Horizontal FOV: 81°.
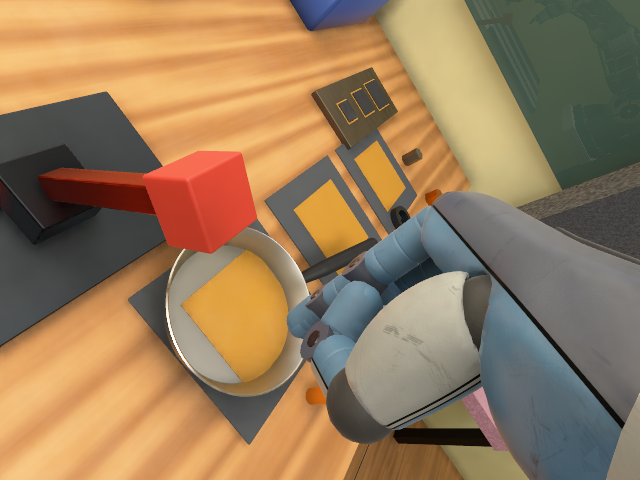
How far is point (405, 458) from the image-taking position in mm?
1636

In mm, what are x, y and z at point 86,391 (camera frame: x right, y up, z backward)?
(-188, -122, -302)

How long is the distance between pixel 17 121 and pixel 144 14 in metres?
0.24

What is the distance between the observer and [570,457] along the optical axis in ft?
0.17

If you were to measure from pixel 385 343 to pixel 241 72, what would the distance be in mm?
570

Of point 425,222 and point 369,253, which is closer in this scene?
point 425,222

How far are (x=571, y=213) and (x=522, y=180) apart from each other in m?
0.21

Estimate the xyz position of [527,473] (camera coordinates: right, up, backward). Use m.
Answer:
(0.034, -0.038, -0.062)

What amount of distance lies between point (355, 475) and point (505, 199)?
113.1cm

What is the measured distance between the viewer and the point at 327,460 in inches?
17.50

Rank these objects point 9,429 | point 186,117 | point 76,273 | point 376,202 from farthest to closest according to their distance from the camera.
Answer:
point 376,202, point 186,117, point 76,273, point 9,429

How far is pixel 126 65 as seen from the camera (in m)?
0.43

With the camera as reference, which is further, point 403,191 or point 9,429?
point 403,191

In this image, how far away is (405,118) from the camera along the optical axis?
37.41 inches

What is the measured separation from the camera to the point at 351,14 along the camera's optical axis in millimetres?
814

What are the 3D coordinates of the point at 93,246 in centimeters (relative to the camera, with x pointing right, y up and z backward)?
(-19.9, -0.6, -33.0)

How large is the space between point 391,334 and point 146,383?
32.4 cm

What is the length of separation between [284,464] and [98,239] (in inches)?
11.73

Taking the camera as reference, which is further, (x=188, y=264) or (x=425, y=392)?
(x=188, y=264)

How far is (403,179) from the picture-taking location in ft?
2.69

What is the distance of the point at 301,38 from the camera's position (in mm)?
719

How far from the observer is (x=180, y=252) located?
39.9cm

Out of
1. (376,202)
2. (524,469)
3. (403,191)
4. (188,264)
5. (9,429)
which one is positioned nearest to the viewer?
(524,469)
